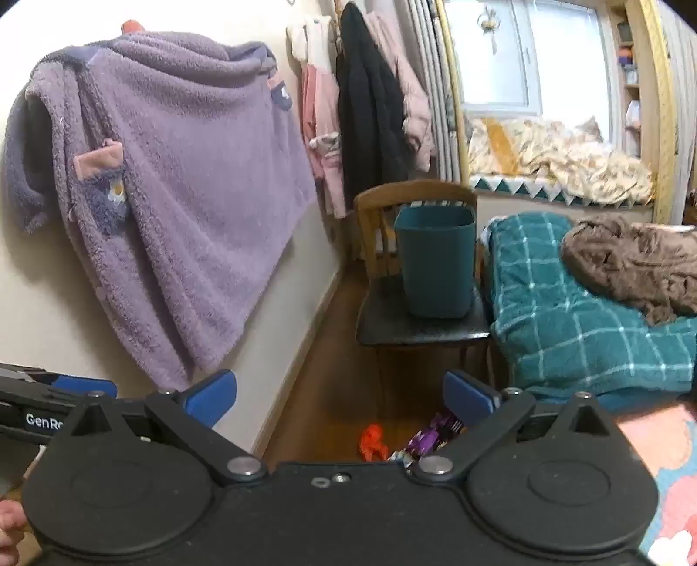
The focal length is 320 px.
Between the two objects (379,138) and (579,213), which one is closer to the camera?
(379,138)

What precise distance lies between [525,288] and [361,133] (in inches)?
40.04

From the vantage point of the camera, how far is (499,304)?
33.44 inches

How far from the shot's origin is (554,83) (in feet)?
6.098

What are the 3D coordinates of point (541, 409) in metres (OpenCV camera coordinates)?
(0.058, 0.034, 0.077)

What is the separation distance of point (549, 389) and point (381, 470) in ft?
2.301

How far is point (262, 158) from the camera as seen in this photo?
935 millimetres

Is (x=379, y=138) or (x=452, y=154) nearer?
(x=379, y=138)

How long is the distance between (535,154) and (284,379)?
205.4 cm

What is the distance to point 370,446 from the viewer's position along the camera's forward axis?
1.050 meters

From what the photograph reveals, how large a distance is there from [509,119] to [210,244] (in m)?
2.343

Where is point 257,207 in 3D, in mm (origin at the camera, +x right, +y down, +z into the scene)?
(-256, -257, 904)

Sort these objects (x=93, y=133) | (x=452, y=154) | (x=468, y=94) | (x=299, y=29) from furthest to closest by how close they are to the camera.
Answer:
(x=468, y=94) > (x=452, y=154) > (x=299, y=29) > (x=93, y=133)

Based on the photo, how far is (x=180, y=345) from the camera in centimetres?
59.9

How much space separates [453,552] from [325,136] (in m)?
1.668

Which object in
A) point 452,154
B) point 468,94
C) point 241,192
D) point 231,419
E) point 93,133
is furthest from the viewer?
point 468,94

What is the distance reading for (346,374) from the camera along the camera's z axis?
1.457 meters

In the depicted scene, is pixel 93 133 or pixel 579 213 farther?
pixel 579 213

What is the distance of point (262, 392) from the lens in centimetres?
118.0

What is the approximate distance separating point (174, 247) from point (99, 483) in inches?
22.55

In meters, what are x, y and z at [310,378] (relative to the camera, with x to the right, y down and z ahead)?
(-0.158, 0.395, 1.479)

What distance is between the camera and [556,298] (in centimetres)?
74.8

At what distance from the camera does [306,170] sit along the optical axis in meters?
1.160
